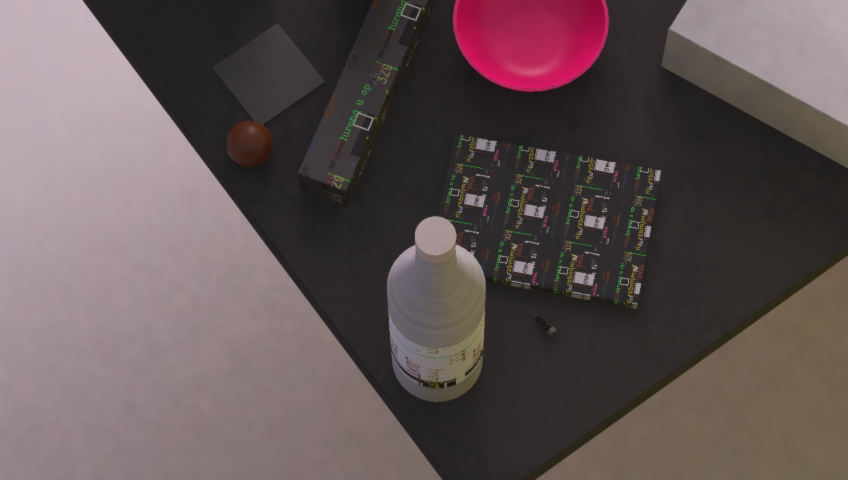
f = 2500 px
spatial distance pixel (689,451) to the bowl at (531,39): 0.67 meters
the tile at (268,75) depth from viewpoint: 2.18 meters
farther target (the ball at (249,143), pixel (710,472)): pixel (710,472)
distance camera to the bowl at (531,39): 2.19 meters
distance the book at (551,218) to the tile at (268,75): 0.28 meters
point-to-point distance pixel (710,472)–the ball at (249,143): 0.80 meters
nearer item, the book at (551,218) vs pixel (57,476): the book at (551,218)
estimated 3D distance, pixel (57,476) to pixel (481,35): 0.80 meters
